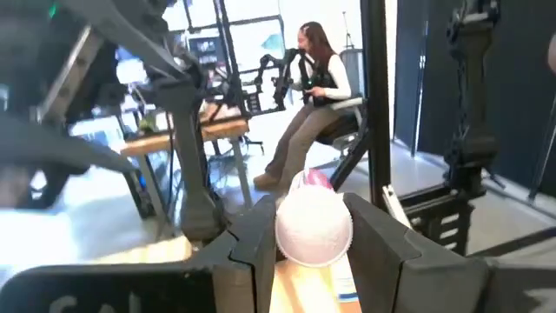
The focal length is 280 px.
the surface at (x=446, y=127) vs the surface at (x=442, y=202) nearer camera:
the surface at (x=442, y=202)
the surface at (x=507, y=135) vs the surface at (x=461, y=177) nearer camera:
the surface at (x=461, y=177)
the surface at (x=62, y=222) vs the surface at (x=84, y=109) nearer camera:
the surface at (x=84, y=109)
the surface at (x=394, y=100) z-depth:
3.12 m
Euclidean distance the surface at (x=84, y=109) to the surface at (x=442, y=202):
0.70 m
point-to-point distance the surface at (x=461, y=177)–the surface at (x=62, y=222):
3.32 m
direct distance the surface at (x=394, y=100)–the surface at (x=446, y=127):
0.74 m
